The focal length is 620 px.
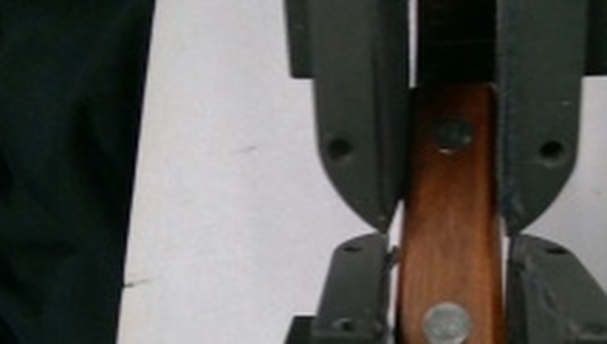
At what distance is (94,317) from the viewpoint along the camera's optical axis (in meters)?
0.229

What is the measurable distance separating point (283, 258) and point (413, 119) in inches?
2.93

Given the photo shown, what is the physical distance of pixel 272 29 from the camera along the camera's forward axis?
181 mm

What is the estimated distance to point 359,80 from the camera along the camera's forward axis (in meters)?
0.069

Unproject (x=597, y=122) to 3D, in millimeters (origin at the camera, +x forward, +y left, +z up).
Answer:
(143, -71, 12)

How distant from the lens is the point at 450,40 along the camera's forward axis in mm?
96

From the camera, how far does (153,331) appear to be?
0.147 metres

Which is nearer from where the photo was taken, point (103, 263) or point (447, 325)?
point (447, 325)

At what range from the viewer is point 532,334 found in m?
0.065

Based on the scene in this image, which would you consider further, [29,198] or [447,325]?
[29,198]

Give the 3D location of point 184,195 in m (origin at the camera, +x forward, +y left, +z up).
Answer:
(0.163, 0.030, -0.007)

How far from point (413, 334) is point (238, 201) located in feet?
0.312

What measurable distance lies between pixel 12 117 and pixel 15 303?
0.074 meters

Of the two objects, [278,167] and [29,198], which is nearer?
[278,167]

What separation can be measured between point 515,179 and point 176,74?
13.1 centimetres

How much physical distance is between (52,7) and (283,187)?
17.8 cm

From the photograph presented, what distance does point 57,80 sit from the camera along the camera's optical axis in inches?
10.44

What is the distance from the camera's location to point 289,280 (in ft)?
0.473

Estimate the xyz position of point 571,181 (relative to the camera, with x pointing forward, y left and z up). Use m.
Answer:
(0.138, -0.063, -0.002)

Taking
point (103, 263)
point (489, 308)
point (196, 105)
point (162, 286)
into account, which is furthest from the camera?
point (103, 263)

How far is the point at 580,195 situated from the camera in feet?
0.446

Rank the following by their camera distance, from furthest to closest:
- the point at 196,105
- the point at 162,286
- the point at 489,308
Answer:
the point at 196,105, the point at 162,286, the point at 489,308
